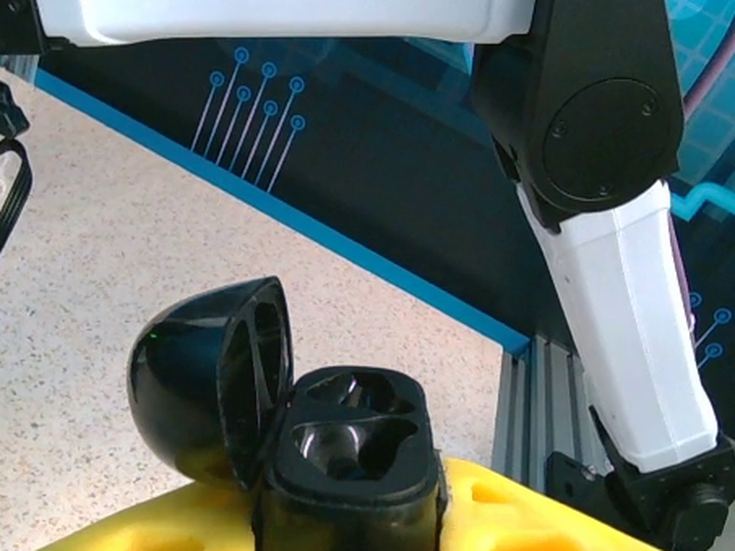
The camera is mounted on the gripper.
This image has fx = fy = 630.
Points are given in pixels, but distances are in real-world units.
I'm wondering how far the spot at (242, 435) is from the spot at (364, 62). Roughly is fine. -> Roughly 26 in.
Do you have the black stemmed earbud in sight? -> No.
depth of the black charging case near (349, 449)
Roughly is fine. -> Roughly 3 in.
